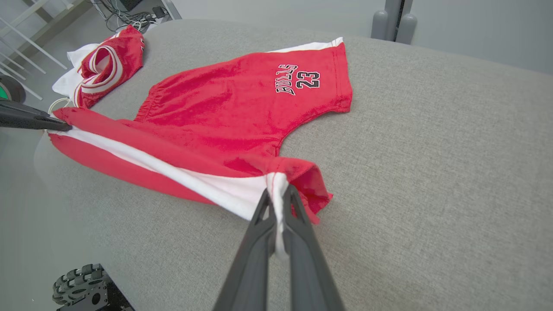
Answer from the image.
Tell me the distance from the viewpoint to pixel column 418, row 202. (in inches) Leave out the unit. 7.6
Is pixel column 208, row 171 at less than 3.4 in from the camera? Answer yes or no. no
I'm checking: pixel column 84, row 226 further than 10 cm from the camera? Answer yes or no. yes
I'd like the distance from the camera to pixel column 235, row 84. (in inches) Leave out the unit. 12.2
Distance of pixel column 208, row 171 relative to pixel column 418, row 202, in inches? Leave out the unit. 7.3
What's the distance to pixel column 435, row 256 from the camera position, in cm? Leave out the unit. 17.1
